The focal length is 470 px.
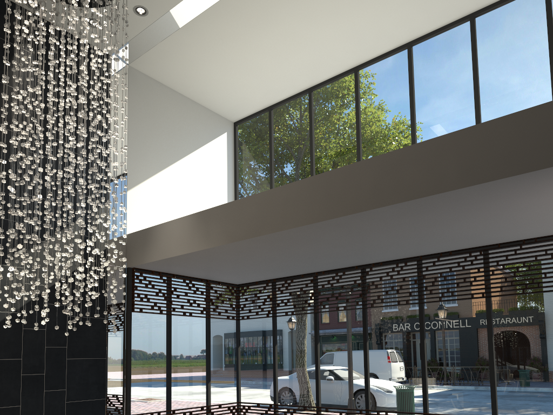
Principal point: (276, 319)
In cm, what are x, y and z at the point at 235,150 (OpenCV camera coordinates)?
(-78, -320, 883)

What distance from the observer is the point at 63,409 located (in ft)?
19.6

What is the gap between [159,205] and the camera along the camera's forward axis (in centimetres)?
738

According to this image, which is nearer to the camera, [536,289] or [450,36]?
[536,289]

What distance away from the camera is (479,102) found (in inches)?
238

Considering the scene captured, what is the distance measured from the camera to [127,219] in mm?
6912

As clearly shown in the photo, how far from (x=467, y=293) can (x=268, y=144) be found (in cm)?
450

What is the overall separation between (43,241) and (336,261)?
12.8 feet

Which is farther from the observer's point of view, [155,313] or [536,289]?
[155,313]

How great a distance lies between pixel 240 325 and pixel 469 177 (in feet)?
17.7

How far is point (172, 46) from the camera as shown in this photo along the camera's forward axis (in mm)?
6702

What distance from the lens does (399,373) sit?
21.5 feet

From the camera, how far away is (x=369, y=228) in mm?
4970

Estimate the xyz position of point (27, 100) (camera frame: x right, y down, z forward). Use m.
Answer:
(-2.61, -2.29, 4.88)

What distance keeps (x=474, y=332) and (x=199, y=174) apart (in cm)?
518

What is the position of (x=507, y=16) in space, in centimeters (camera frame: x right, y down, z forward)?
(293, -383, 589)

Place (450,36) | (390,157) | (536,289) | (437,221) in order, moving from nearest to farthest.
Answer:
(390,157) < (437,221) < (536,289) < (450,36)

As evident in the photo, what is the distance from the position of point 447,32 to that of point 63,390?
7.03 metres

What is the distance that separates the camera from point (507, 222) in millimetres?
4838

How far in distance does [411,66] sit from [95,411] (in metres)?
6.56

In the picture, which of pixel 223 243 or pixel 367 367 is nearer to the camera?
pixel 223 243

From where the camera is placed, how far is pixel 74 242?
625 cm

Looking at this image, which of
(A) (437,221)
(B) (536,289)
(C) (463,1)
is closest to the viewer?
(A) (437,221)
